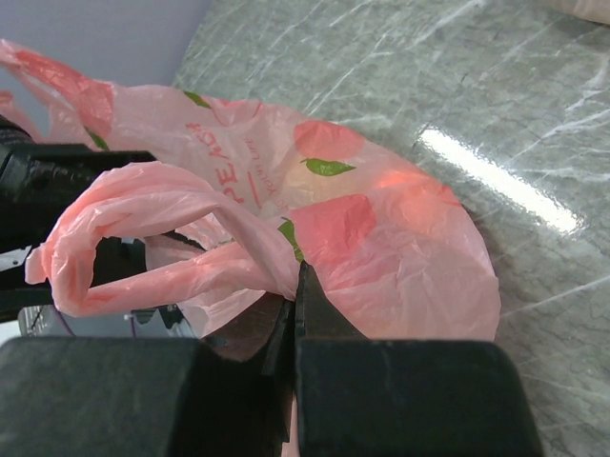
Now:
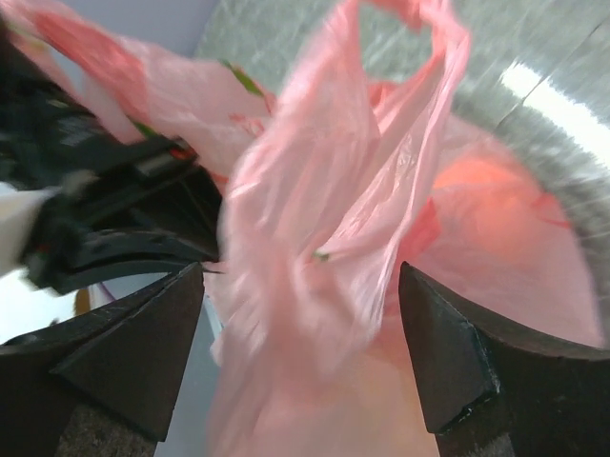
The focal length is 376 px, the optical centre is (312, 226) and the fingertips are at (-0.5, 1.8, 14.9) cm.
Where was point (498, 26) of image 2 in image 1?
[401, 80]
